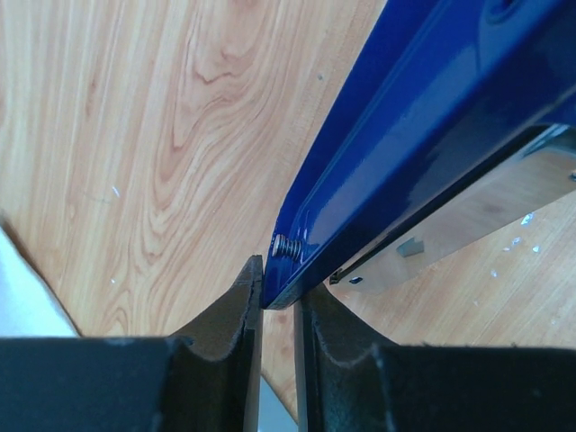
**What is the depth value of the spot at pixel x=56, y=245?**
About 28.0cm.

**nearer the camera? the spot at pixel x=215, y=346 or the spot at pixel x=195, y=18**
The spot at pixel x=215, y=346.

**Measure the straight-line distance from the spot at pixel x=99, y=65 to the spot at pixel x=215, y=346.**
About 21.0cm.

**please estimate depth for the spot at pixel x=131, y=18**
About 20.4cm.

